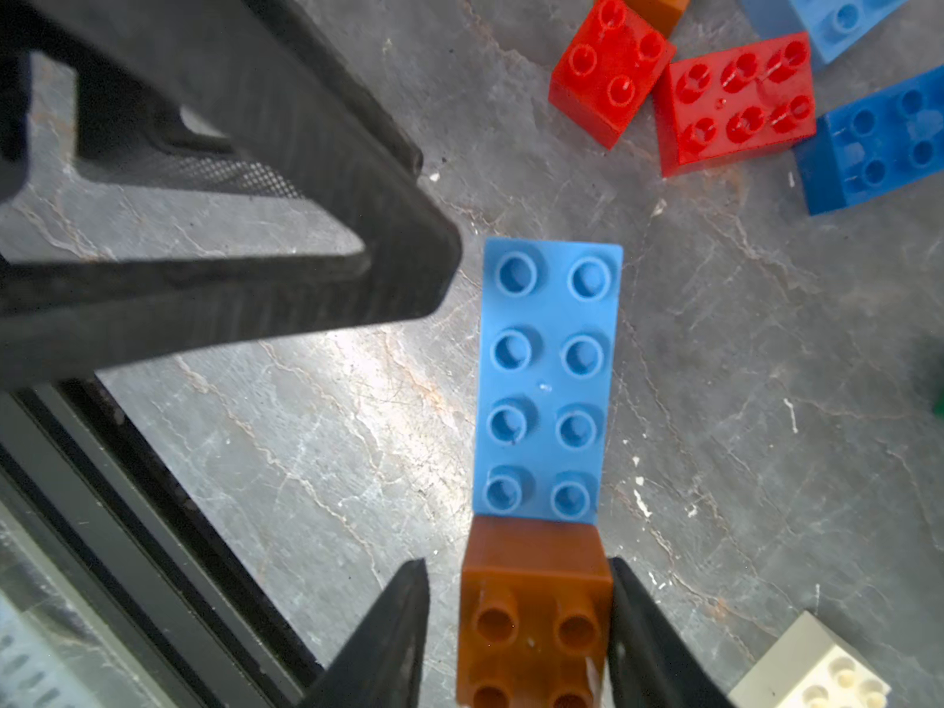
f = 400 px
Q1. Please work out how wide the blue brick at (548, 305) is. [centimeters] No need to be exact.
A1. 3 cm.

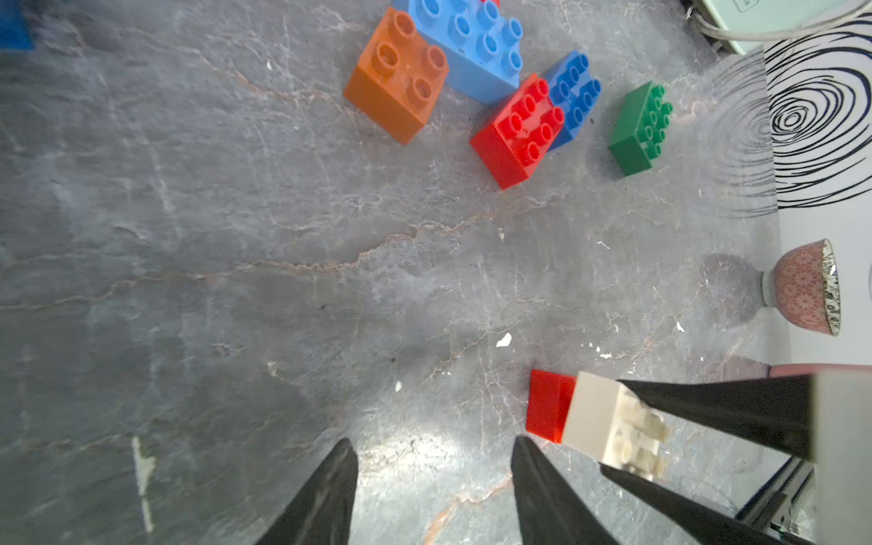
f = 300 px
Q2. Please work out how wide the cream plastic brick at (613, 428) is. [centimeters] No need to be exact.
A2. 3 cm.

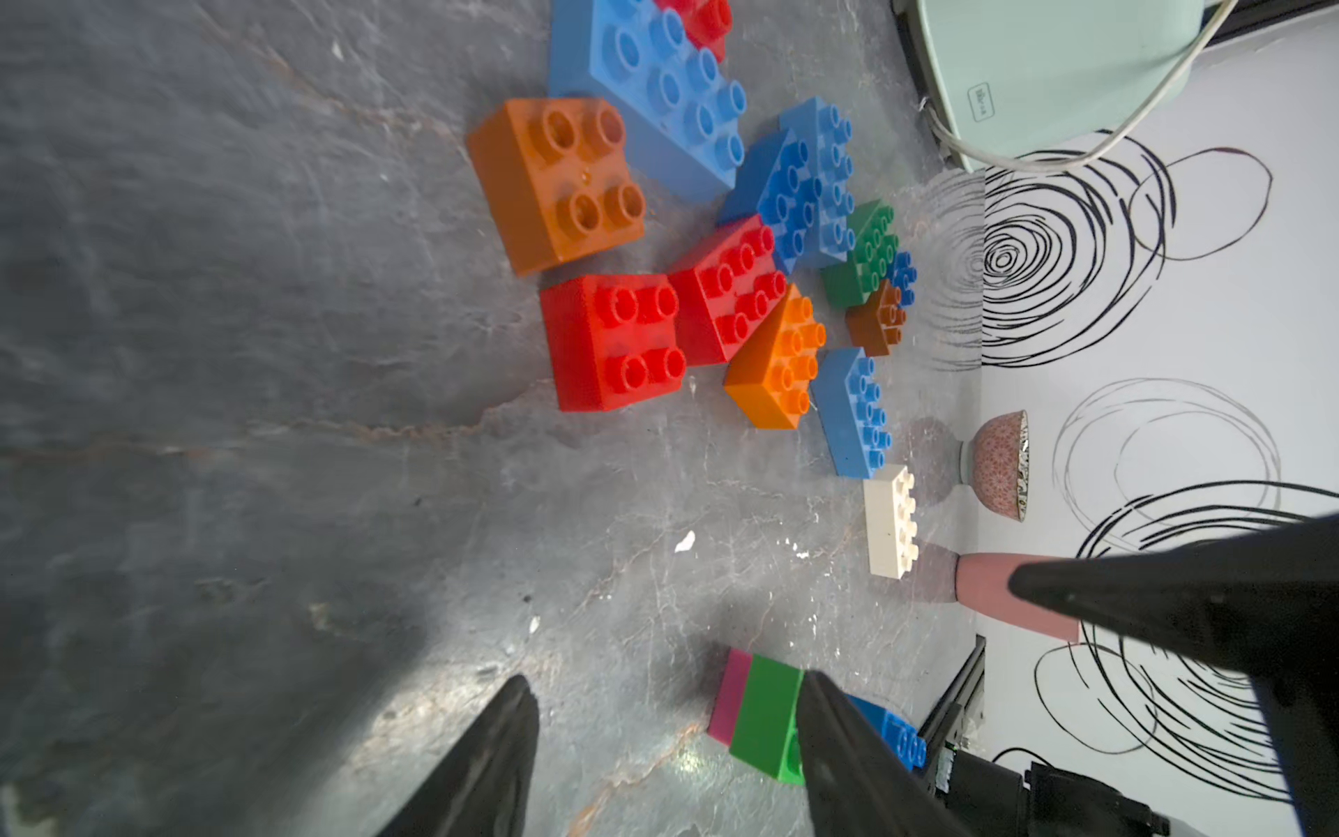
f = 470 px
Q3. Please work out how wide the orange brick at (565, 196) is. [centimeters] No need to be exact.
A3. 4 cm.

